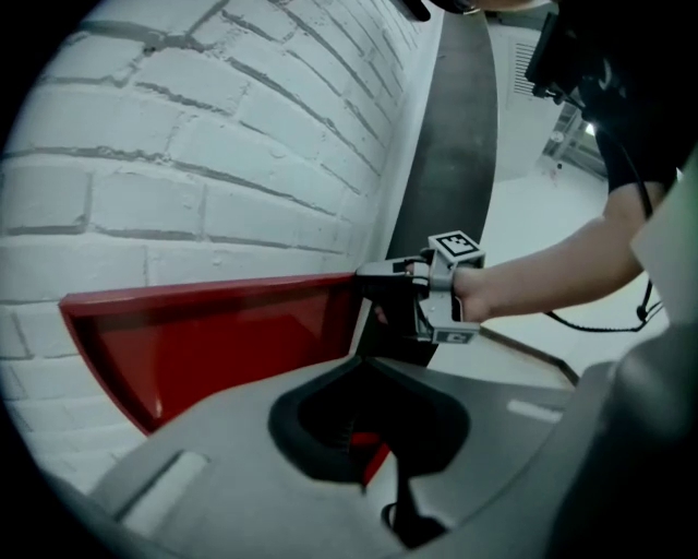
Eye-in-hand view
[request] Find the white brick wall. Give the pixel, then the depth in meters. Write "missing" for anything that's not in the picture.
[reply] column 217, row 164, 0.114 meters
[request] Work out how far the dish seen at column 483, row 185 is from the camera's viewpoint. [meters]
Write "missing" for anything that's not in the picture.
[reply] missing
